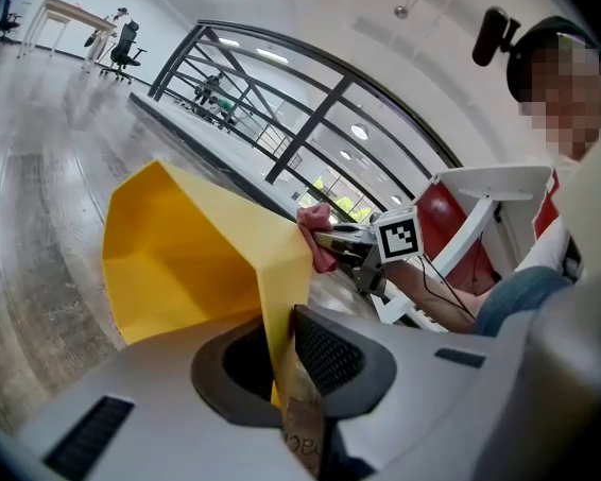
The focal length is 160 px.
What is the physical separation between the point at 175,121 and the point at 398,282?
1.452 metres

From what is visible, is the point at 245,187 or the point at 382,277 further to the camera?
the point at 245,187

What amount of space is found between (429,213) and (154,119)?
1908 mm

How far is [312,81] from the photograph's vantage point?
2.297 ft

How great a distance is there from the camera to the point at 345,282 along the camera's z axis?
812mm

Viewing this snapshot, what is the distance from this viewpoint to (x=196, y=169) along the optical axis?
61.7 cm

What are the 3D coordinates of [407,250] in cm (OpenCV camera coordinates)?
(16.0, 1.6, 22.0)

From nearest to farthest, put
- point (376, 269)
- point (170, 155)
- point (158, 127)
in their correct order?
point (376, 269) < point (170, 155) < point (158, 127)

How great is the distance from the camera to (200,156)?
2.534 feet

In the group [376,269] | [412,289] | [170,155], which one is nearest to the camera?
[376,269]

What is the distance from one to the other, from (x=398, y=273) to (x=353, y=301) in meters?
0.474

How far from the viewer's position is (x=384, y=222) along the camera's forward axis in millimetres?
223

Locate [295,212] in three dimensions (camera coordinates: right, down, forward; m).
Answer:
(-0.025, -0.149, 0.851)

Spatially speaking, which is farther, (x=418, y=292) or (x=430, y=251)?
(x=430, y=251)

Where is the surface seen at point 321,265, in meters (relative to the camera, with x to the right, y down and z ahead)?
(0.042, 0.051, 0.322)

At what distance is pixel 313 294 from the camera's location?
1.698 ft

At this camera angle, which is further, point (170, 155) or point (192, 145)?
point (192, 145)

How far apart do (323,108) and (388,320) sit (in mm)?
1103

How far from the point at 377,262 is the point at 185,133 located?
121.0cm

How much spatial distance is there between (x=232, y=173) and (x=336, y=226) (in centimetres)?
72.8

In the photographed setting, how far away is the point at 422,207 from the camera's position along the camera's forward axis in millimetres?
736

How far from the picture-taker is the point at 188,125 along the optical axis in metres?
0.807

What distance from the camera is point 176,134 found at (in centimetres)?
74.1
